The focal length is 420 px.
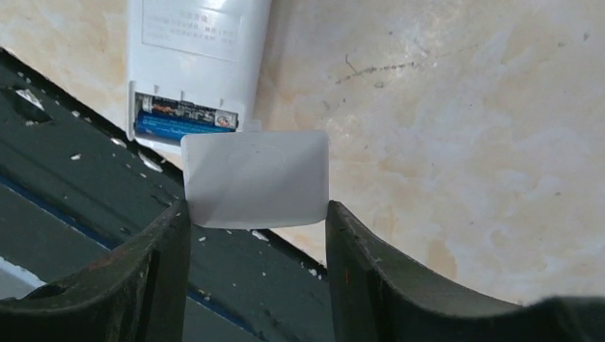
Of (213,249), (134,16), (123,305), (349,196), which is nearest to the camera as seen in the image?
(123,305)

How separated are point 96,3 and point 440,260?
8.07 inches

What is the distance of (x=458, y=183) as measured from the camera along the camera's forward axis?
200 millimetres

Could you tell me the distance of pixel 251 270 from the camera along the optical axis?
23.4cm

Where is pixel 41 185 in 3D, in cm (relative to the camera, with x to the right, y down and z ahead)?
(-13.9, 0.8, 21.3)

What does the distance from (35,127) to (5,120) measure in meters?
0.015

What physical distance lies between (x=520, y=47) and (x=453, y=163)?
5.5 centimetres

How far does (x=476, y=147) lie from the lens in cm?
19.0

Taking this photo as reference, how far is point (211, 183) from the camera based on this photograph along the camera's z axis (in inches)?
5.42

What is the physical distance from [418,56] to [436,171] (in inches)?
2.20

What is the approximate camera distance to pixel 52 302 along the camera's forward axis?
2.38 inches

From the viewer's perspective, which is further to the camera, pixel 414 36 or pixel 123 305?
pixel 414 36

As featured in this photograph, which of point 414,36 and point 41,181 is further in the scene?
point 41,181

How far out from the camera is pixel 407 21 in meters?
0.164

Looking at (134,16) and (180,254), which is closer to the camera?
(180,254)

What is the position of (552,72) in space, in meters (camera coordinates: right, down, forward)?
(0.099, -0.039, 0.171)

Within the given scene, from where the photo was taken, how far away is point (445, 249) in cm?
22.0

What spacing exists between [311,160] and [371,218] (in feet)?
0.283

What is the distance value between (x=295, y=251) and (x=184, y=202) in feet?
0.341

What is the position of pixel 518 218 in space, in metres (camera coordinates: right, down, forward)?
(0.103, 0.022, 0.208)

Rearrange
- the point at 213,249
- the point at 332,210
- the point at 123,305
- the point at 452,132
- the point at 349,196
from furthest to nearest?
the point at 213,249
the point at 349,196
the point at 452,132
the point at 332,210
the point at 123,305

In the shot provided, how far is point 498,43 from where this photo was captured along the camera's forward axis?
166 millimetres

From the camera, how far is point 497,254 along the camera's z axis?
0.721 feet
